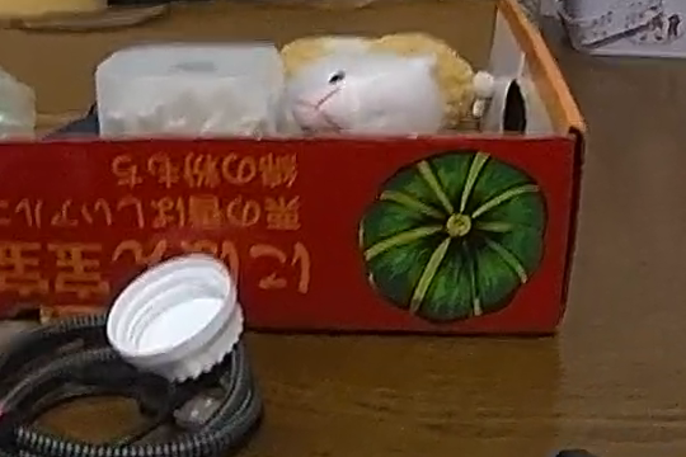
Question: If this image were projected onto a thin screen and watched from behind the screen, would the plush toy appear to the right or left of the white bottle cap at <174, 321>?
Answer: left

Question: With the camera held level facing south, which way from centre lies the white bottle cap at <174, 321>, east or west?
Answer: east

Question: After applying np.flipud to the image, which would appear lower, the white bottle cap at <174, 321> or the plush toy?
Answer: the plush toy

